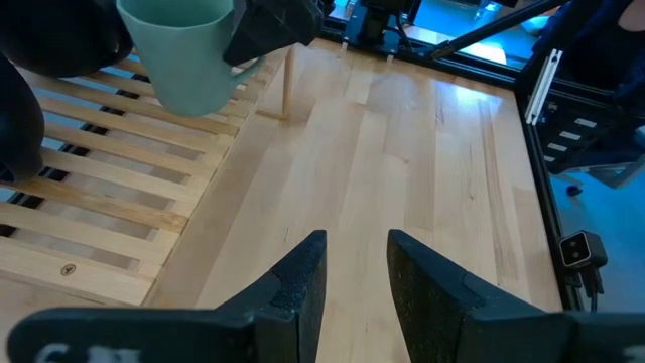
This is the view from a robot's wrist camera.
**Question:** Which direction and how far sideways to align the fingertips with the black mug seen at 21,112?
[1] left 0.22 metres
[2] right 0.22 metres
**Answer:** [1]

**Question:** Along the gripper frame's vertical axis, how far is the handle seen at 243,76 from where the gripper points?
[1] down 0.05 metres
[2] up 0.05 metres
**Answer:** [2]

**Question:** Is the green mug seen at 179,29 right of the gripper or left of it?
[1] left
[2] right
**Answer:** [1]

